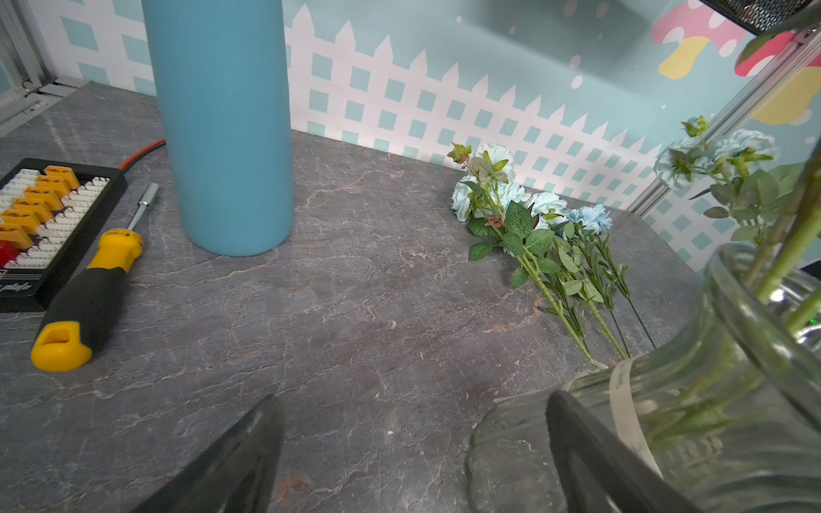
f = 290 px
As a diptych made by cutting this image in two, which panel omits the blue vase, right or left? Right
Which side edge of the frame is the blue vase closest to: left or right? Left
